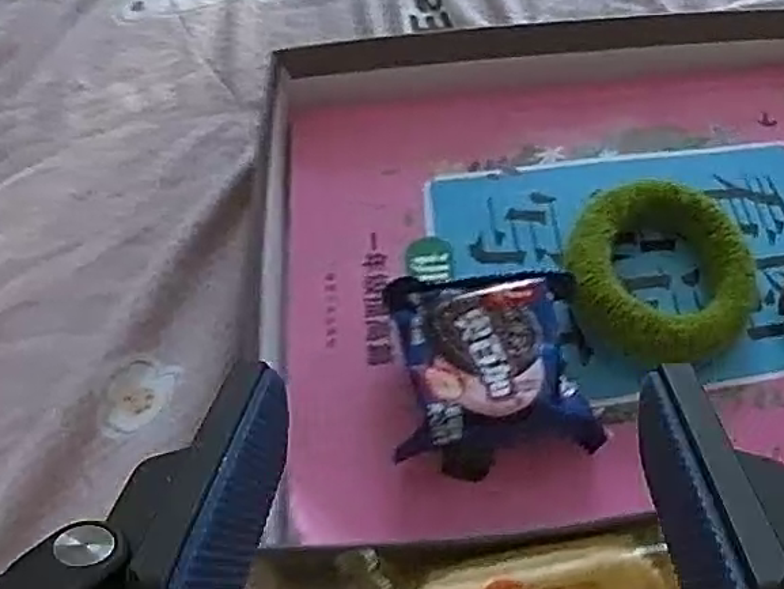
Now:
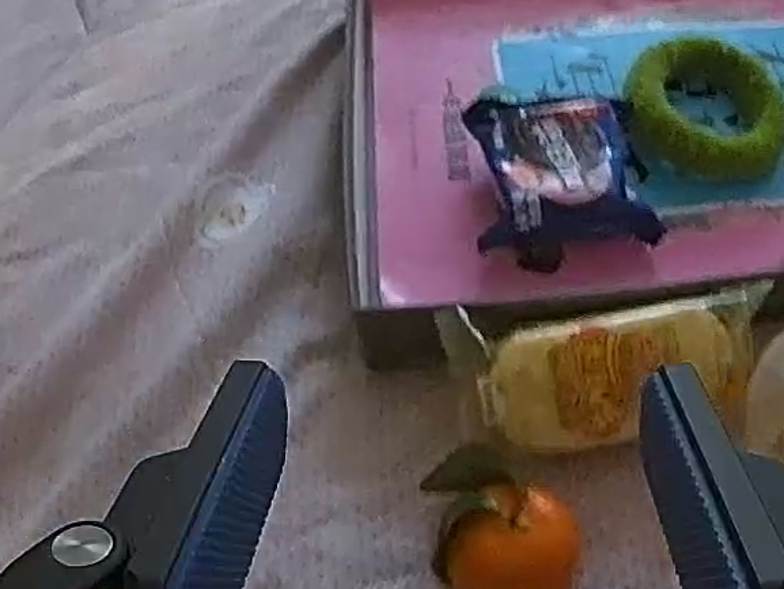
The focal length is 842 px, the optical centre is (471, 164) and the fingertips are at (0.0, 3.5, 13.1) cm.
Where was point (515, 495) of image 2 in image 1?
out of view
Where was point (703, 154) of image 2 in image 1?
[651, 339]
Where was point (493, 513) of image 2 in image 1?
out of view
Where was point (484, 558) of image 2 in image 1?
out of view
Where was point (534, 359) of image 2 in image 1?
out of view
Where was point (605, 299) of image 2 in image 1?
[526, 538]
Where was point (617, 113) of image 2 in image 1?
[555, 290]
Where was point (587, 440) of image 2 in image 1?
out of view
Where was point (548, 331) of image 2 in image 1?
[461, 580]
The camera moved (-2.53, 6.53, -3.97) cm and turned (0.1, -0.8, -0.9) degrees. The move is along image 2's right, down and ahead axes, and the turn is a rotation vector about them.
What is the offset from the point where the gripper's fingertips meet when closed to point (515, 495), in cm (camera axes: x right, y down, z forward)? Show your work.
Match in image 1: out of view, so can't triangulate
Estimated depth: about 22.4 cm
Right of the camera: about 1.3 cm
Down from the camera: about 9.3 cm
From the fingertips = (right, down, depth) - fingertips = (1.3, 9.3, 22.4) - (0.0, 3.5, 13.1) = (1.3, 5.8, 9.3) cm
Would closing now pinch that exact spot? no
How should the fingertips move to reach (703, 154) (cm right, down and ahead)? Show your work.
Match in image 1: (651, 339)
Lens distortion: small
Corrected for the turn = (651, 339) rotated by (-0.1, 0.8, 0.9) degrees = (661, 344)
Shift in y = 344 - 154 = 190 px
Pixels from centre = 344 - 164 = 180 px
Depth = (focal length * move down - pixels from centre * move ahead) / shift = (842 * 6.53 - 180 * (-3.97)) / 190 = (5498.26 - (-714.6)) / 190 = 6212.86 / 190 = 32.7 cm
Right of the camera: about 9.3 cm
Down from the camera: about -0.4 cm
From the fingertips = (right, down, depth) - fingertips = (9.3, -0.4, 32.7) - (0.0, 3.5, 13.1) = (9.3, -3.9, 19.6) cm
Would closing now pinch that exact spot? no
